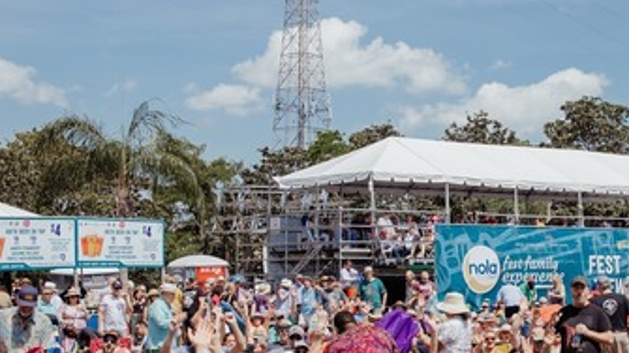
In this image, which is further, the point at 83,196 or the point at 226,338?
the point at 83,196

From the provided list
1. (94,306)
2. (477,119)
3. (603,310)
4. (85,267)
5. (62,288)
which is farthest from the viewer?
(477,119)

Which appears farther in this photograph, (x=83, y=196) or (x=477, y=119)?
(x=477, y=119)

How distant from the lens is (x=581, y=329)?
10.7m

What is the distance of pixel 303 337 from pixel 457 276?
39.6 feet

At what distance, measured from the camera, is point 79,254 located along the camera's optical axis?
83.6 ft

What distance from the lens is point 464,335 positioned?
38.0 feet

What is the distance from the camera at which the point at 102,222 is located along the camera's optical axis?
25999mm

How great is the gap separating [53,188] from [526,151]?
1447 cm

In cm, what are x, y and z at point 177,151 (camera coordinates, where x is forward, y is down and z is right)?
(3472, -74, -402)

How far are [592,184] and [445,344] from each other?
82.6 feet

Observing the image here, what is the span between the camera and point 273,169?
6429 centimetres

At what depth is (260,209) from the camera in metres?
33.4

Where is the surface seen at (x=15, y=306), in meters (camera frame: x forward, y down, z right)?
(13.14, 1.45, -3.31)

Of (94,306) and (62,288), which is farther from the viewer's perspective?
(62,288)

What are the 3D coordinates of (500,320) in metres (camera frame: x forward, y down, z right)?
(16.51, 1.98, 2.56)

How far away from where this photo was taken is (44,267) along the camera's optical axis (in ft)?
81.2

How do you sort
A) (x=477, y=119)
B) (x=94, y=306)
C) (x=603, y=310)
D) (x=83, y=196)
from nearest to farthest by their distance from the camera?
(x=603, y=310), (x=94, y=306), (x=83, y=196), (x=477, y=119)

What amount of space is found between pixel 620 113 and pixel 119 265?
5639 cm

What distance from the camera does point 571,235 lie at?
25.9 meters

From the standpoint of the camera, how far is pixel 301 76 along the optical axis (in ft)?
178

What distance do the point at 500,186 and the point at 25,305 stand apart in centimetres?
2160

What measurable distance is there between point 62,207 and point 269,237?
20.3 m
